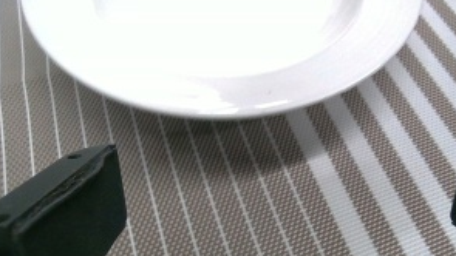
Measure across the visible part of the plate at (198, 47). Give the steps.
True size ≈ 16.1 cm
Edges: (42, 47), (401, 47)
Size in the image = 401 - 42 = 359 px
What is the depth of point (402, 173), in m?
0.166
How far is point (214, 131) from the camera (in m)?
0.173
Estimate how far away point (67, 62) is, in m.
0.145
